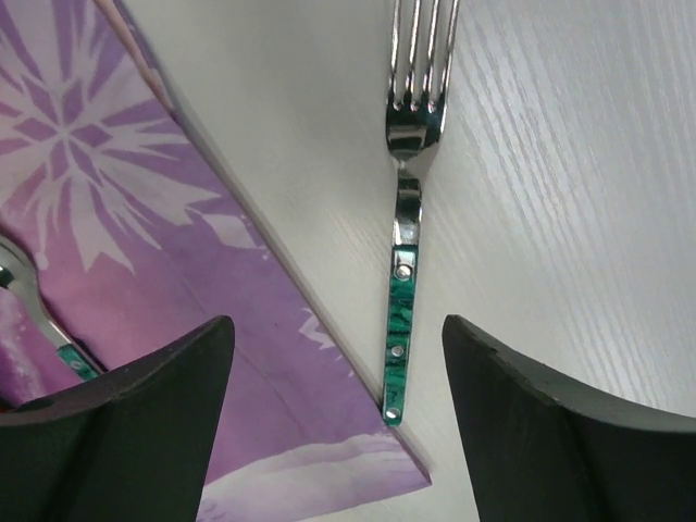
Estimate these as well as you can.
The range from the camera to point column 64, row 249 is twenty-one centimetres.
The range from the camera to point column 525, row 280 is twenty centimetres.
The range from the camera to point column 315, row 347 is twenty-three centimetres.
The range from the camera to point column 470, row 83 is seventeen centimetres.
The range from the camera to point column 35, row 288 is twenty-three centimetres.
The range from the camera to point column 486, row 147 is eighteen centimetres.
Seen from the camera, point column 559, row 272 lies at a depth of twenty centimetres.
